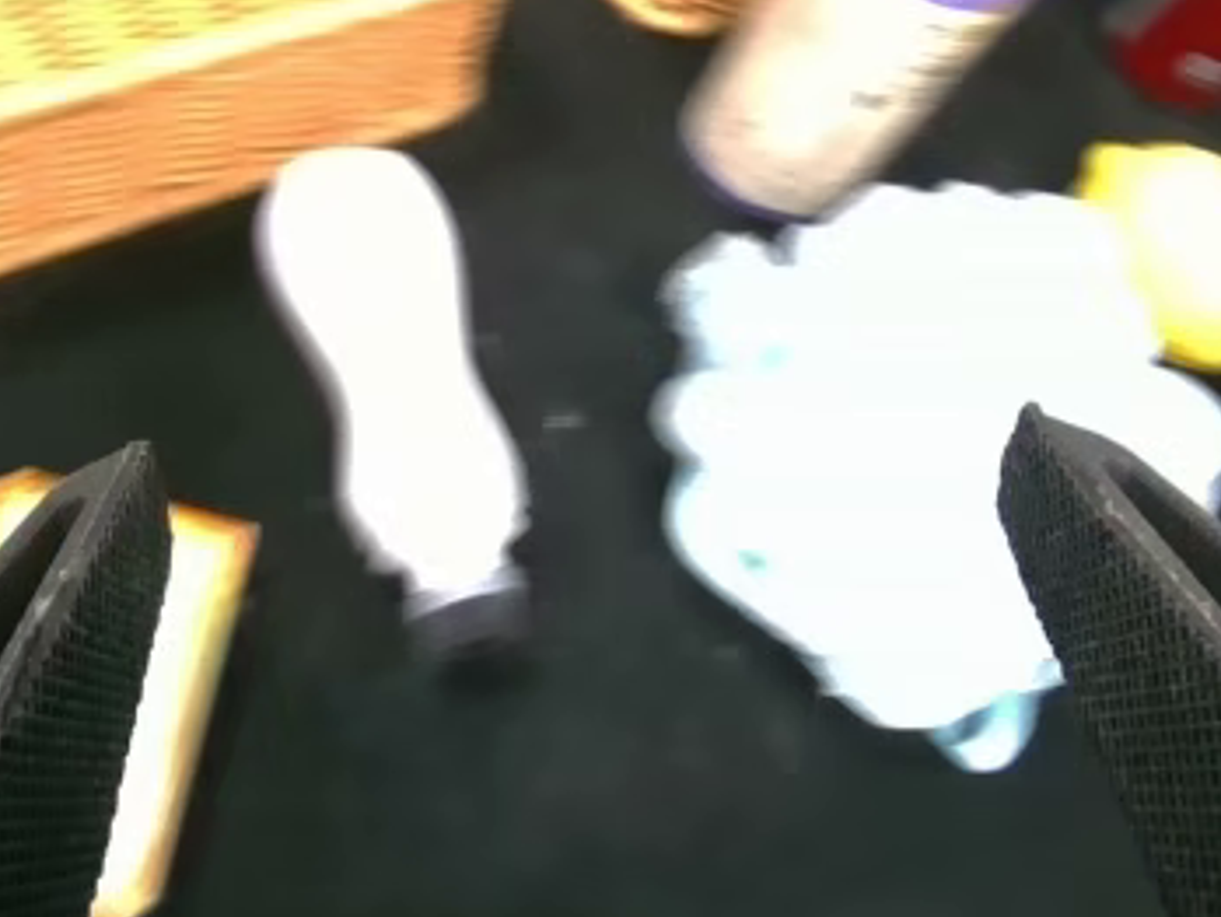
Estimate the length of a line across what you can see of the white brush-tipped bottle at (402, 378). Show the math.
Actual span ≈ 14.8 cm
Endpoints: (327, 151), (490, 646)
Apparent span = √((490 - 327)² + (646 - 151)²) = 521 px
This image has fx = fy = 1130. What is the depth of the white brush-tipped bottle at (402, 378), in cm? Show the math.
Depth = focal length × actual span / apparent span = 1130 × 14.8 / 521 = 32.1 cm
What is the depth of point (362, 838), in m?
0.285
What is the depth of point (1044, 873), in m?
0.331
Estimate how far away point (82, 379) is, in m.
0.314
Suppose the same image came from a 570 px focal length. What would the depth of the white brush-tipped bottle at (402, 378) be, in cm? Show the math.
Depth = focal length × actual span / apparent span = 570 × 14.8 / 521 = 16.2 cm
